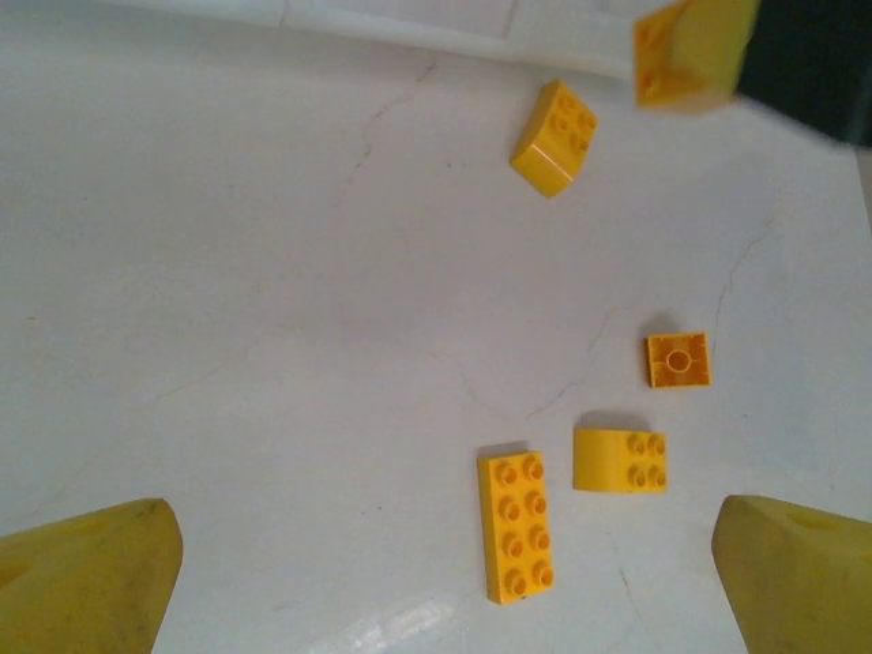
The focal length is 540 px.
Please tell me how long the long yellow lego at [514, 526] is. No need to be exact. About 6 cm, I think.
